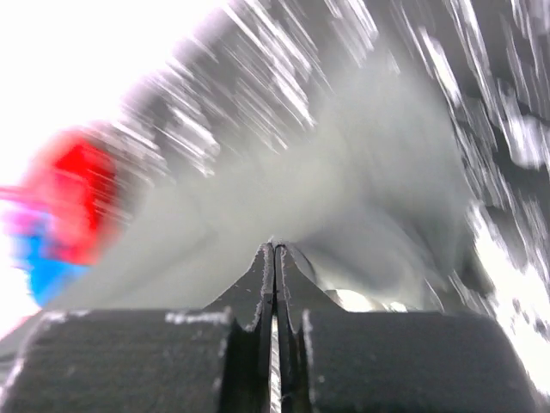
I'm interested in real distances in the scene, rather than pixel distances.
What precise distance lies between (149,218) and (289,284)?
2.170 ft

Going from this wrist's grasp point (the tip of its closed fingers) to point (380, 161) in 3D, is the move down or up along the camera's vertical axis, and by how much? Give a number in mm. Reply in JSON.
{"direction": "up", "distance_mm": 85}

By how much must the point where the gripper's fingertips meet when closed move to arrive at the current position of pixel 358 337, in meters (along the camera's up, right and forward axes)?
(0.007, 0.010, -0.117)

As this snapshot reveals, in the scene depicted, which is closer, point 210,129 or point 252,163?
point 252,163

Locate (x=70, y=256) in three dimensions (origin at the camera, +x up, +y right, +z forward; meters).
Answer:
(-0.091, -0.408, 0.655)

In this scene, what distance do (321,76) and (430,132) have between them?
0.187m

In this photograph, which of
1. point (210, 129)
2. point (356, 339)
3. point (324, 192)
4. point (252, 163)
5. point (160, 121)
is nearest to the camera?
point (356, 339)

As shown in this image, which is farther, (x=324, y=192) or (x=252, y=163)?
(x=252, y=163)

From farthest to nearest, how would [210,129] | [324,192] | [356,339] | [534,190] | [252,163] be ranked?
[210,129]
[252,163]
[324,192]
[534,190]
[356,339]

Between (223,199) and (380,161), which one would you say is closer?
(380,161)

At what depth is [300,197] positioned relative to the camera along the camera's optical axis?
512 mm

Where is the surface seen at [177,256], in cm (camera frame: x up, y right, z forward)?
(-8.7, -18.8, 62.7)

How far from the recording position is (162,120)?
2.326 ft

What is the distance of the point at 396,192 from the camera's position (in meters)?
0.435

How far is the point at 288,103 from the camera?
541 mm

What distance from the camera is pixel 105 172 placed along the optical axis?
2.438 feet

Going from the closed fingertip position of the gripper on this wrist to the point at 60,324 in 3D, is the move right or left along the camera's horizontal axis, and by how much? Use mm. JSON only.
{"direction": "left", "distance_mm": 20}

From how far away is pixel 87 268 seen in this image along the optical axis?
0.655 m

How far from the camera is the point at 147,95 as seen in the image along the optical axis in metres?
0.723

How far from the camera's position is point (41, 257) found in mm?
653

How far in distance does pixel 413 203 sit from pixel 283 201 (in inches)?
7.65

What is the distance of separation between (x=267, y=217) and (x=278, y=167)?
0.082 metres

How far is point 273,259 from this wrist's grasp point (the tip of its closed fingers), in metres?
0.023

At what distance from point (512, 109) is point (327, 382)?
1.479 feet

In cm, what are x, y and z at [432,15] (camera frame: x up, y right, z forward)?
(25.2, 20.0, 43.2)

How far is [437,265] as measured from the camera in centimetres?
40.1

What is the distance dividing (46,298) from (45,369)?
2.456ft
